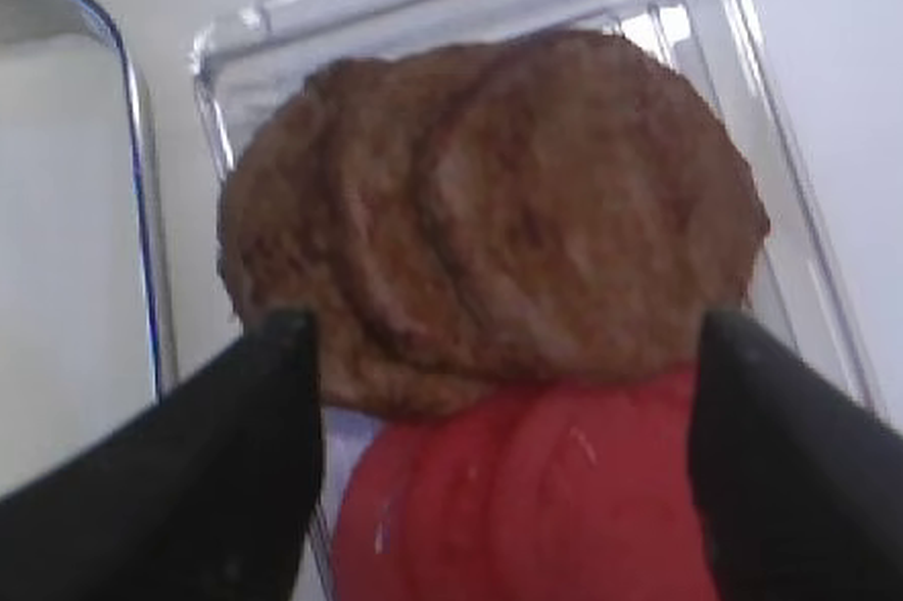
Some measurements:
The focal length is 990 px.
Relative to the gripper, how far over to the left or right is the meat patty at (589, 199), in m?
=> 0.020 m to the right
Determine the axial distance between the fingertips and the meat patty at (589, 199).
(A) 0.064 m (B) 0.111 m (C) 0.037 m
=> B
